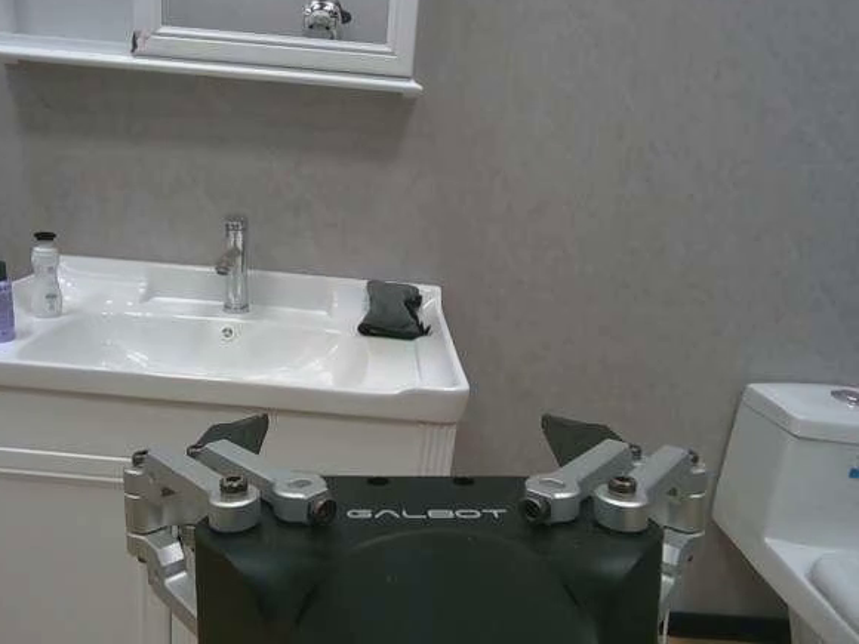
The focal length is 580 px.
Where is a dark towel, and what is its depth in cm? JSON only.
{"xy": [393, 302], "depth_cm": 106.9}
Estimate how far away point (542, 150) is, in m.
1.103
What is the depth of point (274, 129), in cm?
110.0
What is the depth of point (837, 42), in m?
1.044
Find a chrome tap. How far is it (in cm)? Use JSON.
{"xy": [231, 265], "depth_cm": 107.7}
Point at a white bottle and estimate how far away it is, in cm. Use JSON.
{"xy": [48, 296], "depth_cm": 99.4}
